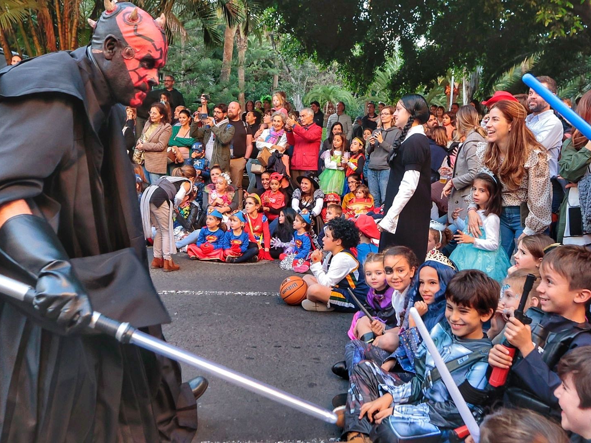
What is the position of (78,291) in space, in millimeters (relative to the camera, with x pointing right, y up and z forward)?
(-633, -205, 1857)

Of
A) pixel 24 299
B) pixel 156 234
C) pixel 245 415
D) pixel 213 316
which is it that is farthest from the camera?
pixel 156 234

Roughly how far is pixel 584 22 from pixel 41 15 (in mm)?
12307

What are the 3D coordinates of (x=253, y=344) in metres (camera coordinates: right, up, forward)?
(-0.32, -0.95, 4.91)

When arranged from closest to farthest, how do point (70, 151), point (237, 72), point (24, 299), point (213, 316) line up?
point (24, 299) < point (70, 151) < point (213, 316) < point (237, 72)

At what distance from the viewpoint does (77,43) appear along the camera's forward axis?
16.0m

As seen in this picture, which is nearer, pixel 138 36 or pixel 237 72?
pixel 138 36

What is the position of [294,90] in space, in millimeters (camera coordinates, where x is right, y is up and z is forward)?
(-31, 6685, 32408)

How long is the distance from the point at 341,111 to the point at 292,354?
852 centimetres

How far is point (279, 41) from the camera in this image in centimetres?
2157

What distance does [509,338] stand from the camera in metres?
2.45

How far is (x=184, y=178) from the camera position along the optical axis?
28.5 feet

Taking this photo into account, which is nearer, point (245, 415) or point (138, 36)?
point (138, 36)

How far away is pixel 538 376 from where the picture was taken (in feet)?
8.12

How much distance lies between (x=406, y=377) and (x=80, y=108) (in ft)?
8.04

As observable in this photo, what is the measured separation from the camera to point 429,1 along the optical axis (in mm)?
14157

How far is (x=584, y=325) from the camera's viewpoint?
2809 millimetres

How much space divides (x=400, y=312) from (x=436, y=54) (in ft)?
40.7

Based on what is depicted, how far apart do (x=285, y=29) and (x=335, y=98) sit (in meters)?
14.1

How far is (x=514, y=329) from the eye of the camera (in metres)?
2.42

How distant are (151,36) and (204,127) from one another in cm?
939

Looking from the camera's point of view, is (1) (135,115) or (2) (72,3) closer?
(1) (135,115)

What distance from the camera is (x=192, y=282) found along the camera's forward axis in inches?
281
